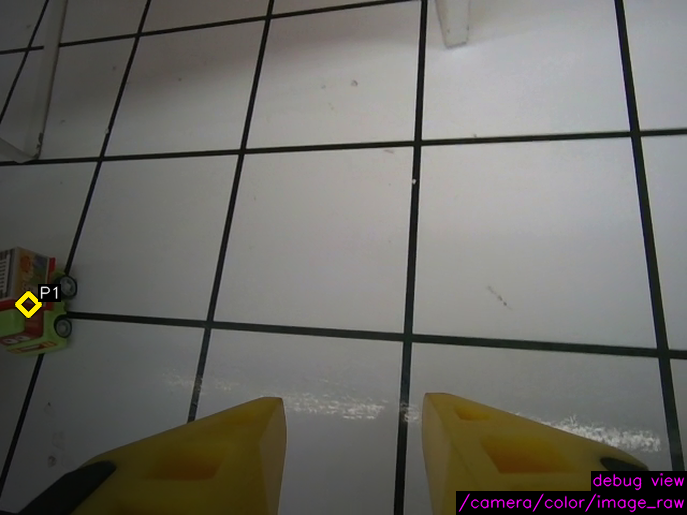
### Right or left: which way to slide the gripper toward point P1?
left

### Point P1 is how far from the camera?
211 millimeters

